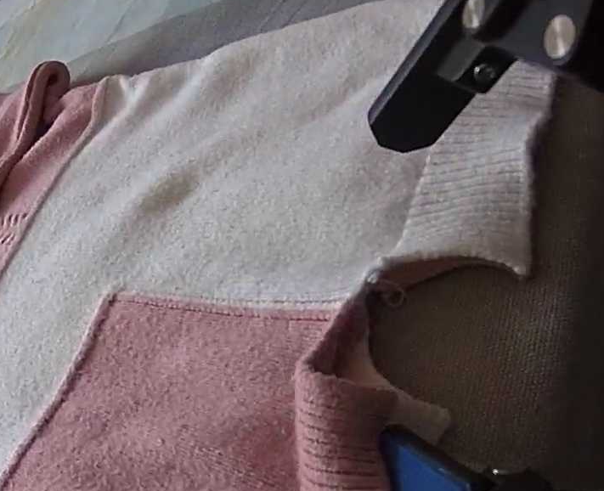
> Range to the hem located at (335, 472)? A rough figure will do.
That's 14 centimetres.
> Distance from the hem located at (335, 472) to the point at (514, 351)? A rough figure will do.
About 6 centimetres, straight-line.
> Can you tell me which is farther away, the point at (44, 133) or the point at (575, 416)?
The point at (44, 133) is further away.
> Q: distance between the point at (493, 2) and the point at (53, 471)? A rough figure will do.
The distance is about 20 centimetres.
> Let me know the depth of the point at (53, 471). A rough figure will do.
That's 20 centimetres.
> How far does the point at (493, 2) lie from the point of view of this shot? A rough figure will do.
About 11 centimetres.
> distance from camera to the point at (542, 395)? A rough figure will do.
Close to 15 centimetres.
